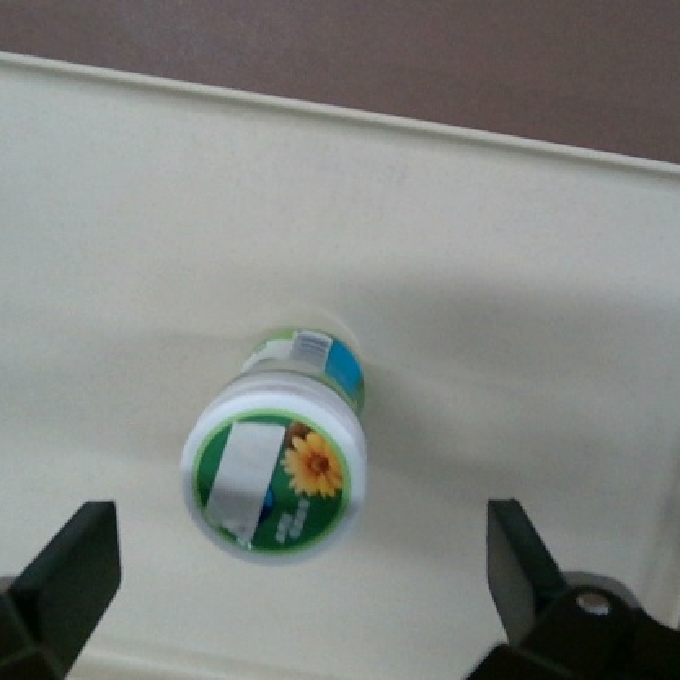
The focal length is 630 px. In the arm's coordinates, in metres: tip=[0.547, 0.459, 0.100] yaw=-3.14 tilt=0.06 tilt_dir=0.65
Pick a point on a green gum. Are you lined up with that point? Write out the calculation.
Green gum: pixel (276, 460)
Where the gripper would land: (314, 465)
Gap right in the image ~ -0.011 m
Gap up in the image ~ 0.002 m
Image right, in the arm's axes = (cos(yaw), sin(yaw)) = (cos(-3.14), sin(-3.14)) = (-1.000, -0.002)
Image up, in the arm's axes = (-sin(yaw), cos(yaw)) = (0.002, -1.000)
Move = gap right * image right + gap up * image up = -0.011 * (-1.000, -0.002) + 0.002 * (0.002, -1.000) = (0.011, -0.002) m
New position = tip + move = (0.547, 0.459) + (0.011, -0.002) = (0.558, 0.457) m
Length of the move = sqrt(0.011**2 + (-0.002)**2) = 0.011 m
Lined up (within 0.02 m)? 0.011 < 0.02, so yes
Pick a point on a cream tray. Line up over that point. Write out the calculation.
Cream tray: pixel (13, 224)
Where the gripper would land: (314, 465)
Gap right in the image ~ -0.130 m
Gap up in the image ~ 0.065 m
Image right, in the arm's axes = (cos(yaw), sin(yaw)) = (cos(-3.14), sin(-3.14)) = (-1.000, -0.002)
Image up, in the arm's axes = (-sin(yaw), cos(yaw)) = (0.002, -1.000)
Move = gap right * image right + gap up * image up = -0.130 * (-1.000, -0.002) + 0.065 * (0.002, -1.000) = (0.130, -0.065) m
New position = tip + move = (0.547, 0.459) + (0.130, -0.065) = (0.677, 0.394) m
Length of the move = sqrt(0.130**2 + (-0.065)**2) = 0.145 m
Lined up before moving (within 0.02 m)? 0.145 >= 0.02, so no
